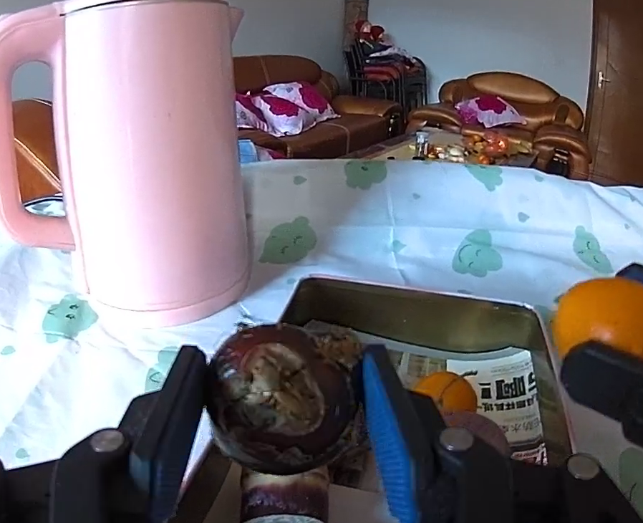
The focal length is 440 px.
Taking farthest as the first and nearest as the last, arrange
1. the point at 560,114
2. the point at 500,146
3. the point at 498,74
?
the point at 498,74 → the point at 560,114 → the point at 500,146

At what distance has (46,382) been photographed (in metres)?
0.223

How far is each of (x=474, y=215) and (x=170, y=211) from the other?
0.295 meters

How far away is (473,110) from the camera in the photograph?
3.242 meters

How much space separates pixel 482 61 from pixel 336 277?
434.4 cm

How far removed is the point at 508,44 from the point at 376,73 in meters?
1.370

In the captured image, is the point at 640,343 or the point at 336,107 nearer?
the point at 640,343

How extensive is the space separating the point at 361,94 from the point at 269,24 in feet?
3.791

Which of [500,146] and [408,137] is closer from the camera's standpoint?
[500,146]

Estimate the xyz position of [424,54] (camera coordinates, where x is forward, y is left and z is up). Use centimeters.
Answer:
(405.2, -109.0, 210.1)

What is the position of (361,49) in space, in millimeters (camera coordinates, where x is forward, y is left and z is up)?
(3904, -427, 2055)

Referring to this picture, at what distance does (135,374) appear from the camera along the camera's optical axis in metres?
0.245

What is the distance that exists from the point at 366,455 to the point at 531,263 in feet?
0.886

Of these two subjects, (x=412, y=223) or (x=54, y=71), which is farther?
(x=412, y=223)

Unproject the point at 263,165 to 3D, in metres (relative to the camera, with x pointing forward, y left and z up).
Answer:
(0.441, 0.059, 0.099)

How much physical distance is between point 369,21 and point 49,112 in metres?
4.013

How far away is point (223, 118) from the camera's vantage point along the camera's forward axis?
0.907 feet

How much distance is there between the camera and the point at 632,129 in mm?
3307

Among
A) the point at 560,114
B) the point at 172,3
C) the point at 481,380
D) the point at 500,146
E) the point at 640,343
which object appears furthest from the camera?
the point at 560,114

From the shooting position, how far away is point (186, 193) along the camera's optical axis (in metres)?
0.270

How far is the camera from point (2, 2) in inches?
59.04

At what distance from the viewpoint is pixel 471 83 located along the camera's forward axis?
141.64 inches

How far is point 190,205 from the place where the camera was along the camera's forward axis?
0.275 metres
